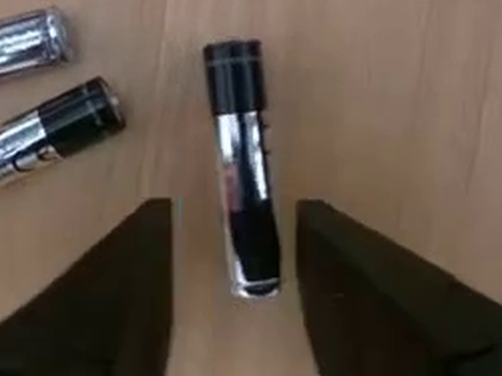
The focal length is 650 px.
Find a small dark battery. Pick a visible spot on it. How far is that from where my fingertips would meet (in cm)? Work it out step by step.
Where the fingertips would meet: pixel (248, 229), depth ~ 11.0 cm
Small dark battery: pixel (233, 57), depth ~ 11.0 cm
Forward = object depth - fingertip depth = 11.0 - 11.0 = 0.0 cm
Right of the fingertips ~ -0.2 cm
Down from the fingertips ~ -2.9 cm
Straight-line distance = sqrt(forward**2 + right**2 + down**2) = sqrt(0.0**2 + (-0.2)**2 + (-2.9)**2) = 2.9 cm
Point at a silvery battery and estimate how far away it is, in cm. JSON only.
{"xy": [77, 117], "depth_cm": 11.0}
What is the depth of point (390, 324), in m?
0.07
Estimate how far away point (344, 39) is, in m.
0.12
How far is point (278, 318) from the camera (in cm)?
11.6
